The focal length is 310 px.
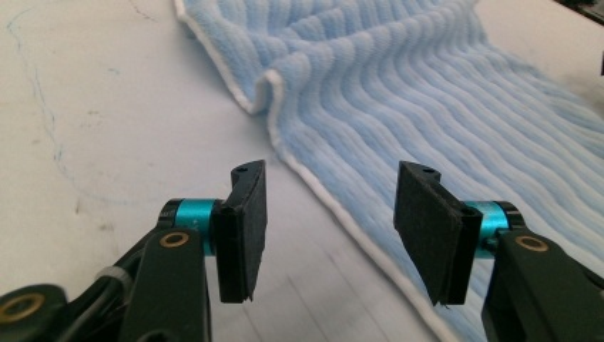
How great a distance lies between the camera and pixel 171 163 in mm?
143

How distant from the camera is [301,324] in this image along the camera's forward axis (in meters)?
0.111

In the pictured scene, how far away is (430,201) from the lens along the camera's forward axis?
0.084m

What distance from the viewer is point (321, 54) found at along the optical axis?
0.588 feet

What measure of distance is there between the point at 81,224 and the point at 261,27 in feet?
0.521

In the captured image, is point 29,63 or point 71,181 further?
point 29,63

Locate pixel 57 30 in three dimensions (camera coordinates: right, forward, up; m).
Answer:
(-0.148, 0.186, 0.085)

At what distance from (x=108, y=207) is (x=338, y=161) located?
0.351 feet

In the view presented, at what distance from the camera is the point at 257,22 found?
20.7cm

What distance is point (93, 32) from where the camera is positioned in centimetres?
19.2

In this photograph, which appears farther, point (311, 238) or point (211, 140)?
point (211, 140)

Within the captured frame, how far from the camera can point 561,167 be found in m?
0.200

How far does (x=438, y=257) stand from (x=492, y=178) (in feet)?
0.415

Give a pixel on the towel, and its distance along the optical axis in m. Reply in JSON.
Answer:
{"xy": [428, 91], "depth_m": 0.226}

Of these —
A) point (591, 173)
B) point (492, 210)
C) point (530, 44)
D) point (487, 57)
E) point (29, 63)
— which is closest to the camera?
point (492, 210)

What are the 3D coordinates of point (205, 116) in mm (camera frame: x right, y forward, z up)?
(-52, 166, 30)

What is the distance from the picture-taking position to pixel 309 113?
7.14 inches

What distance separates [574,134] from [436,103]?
11.2 centimetres
